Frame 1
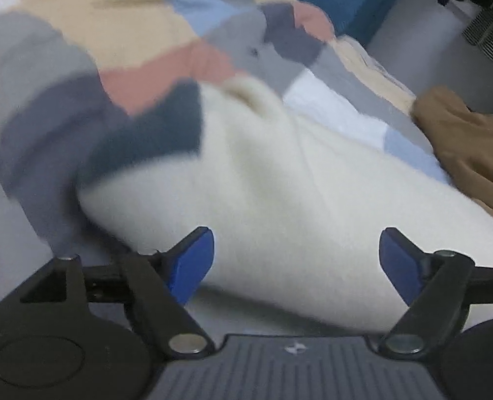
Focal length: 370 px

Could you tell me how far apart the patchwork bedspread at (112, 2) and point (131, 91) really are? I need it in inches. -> 6.8 inches
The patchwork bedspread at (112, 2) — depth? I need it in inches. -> 16.5 inches
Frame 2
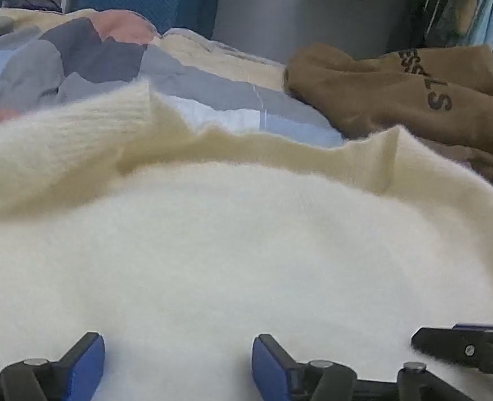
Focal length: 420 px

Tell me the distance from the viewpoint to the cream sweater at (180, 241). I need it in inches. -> 8.5 inches
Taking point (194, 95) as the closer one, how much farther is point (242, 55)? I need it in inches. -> 10.7 inches
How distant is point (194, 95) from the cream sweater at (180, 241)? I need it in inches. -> 16.5 inches
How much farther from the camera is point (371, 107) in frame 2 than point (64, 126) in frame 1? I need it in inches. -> 13.0 inches
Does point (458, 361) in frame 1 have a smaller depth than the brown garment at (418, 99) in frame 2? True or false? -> True
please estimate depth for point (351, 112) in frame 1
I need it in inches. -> 24.1 inches
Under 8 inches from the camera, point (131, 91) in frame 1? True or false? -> False
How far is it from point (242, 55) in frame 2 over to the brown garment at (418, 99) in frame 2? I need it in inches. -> 16.4 inches
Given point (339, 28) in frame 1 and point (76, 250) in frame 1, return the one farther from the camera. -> Point (339, 28) in frame 1
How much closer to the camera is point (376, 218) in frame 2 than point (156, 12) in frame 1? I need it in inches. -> 6.1 inches
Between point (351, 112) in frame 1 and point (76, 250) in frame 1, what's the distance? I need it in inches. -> 21.0 inches
